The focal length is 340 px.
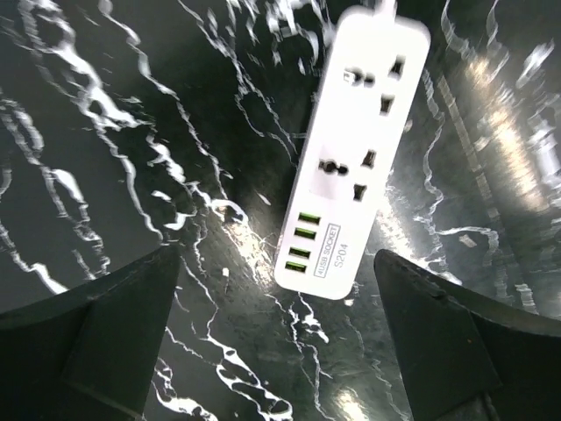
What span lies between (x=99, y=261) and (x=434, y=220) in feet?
0.772

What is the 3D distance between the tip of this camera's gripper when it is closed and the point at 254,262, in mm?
93

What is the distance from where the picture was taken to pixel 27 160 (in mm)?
227

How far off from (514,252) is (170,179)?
23.9cm

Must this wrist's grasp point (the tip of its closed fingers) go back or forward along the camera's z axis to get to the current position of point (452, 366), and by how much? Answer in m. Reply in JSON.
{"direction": "back", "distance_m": 0.063}

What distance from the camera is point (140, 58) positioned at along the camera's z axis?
0.210 m

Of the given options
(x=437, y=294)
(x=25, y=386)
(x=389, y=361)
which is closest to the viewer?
(x=25, y=386)

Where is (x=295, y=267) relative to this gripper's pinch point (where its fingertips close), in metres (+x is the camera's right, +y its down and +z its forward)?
(0.010, 0.013, 0.059)

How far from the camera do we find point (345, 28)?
175 mm

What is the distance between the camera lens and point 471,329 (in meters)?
0.078

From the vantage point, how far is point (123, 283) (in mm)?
99

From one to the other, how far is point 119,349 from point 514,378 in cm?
9.6

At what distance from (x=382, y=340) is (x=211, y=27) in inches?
9.51

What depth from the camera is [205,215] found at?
0.232m

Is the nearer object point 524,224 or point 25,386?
point 25,386

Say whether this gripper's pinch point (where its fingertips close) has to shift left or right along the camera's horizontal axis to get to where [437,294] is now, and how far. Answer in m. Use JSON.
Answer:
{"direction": "right", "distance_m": 0.046}

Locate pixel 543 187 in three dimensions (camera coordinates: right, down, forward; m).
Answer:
(0.171, -0.017, 0.221)

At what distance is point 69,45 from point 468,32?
242mm

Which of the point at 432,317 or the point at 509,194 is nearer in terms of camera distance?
the point at 432,317

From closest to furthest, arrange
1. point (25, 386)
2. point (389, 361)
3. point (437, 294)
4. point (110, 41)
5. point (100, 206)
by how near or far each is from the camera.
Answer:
point (25, 386) → point (437, 294) → point (110, 41) → point (100, 206) → point (389, 361)

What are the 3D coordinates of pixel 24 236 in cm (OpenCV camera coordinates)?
(-18.3, 1.6, 24.0)

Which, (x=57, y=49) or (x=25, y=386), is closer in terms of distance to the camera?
(x=25, y=386)

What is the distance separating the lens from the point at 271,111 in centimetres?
21.5

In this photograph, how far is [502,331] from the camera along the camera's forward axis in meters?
0.068

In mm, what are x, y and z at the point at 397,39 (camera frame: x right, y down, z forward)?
(60, -90, 175)

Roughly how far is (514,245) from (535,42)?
0.417 feet

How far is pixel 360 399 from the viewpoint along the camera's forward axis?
265mm
